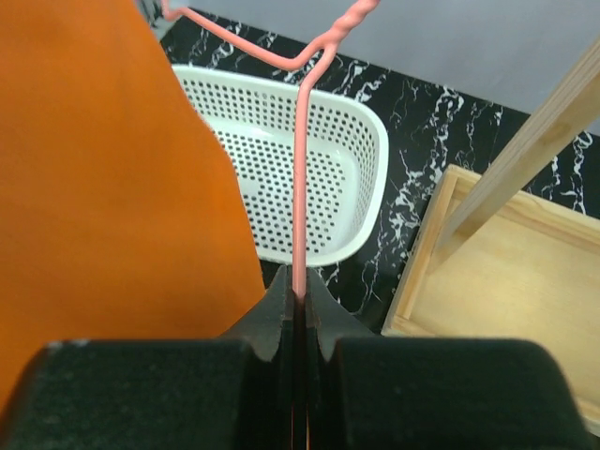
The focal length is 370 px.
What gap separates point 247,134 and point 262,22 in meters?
0.246

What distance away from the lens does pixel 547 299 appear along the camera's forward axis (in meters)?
0.456

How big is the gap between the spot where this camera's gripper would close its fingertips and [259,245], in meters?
0.337

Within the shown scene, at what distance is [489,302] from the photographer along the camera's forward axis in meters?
0.453

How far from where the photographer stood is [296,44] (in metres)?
0.646

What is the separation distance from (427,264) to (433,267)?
2.4 centimetres

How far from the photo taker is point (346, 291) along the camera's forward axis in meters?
0.461

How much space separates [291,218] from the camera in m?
0.496

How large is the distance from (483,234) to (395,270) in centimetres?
13.2

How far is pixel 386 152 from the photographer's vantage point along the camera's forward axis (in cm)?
44.5

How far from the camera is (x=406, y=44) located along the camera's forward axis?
1.884 feet

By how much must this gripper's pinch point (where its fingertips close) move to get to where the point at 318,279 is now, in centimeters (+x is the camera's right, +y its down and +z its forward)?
(0.7, -0.2, -2.2)

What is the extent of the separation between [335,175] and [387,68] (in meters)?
0.242

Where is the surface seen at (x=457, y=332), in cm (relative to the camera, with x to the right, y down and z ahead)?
(18.3, 12.4, 43.7)

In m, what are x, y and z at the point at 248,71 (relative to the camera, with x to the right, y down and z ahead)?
(-0.092, -0.265, 0.616)

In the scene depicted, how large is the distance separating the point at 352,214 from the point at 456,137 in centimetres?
22.5

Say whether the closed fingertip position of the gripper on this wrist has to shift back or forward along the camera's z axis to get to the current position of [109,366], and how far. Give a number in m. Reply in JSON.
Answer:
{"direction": "back", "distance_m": 0.117}

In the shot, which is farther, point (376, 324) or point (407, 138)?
point (407, 138)

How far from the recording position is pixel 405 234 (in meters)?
0.496

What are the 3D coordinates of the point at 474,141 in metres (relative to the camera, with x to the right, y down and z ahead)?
(0.265, -0.136, 0.565)

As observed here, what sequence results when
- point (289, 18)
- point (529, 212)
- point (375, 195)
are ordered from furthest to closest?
point (289, 18)
point (529, 212)
point (375, 195)

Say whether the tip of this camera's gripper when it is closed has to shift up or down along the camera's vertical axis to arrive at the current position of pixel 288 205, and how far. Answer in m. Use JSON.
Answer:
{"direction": "up", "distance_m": 0.051}

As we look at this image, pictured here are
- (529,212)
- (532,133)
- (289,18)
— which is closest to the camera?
(532,133)

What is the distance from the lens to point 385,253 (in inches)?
19.04

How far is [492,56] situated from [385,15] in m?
0.169

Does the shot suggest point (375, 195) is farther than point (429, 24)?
No

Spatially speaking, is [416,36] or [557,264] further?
[416,36]
